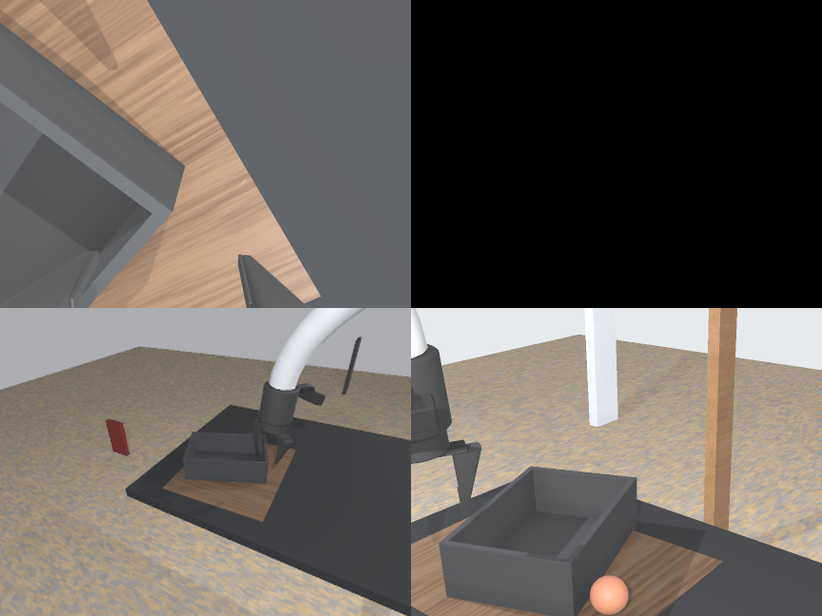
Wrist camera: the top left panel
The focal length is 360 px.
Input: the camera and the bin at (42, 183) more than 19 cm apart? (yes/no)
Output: yes
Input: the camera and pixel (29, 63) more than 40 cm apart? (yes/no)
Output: no
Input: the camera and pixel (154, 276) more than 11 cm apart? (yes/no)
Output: yes
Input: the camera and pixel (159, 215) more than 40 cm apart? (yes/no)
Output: no
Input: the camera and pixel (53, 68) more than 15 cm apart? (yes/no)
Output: yes
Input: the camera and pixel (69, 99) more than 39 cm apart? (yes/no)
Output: no
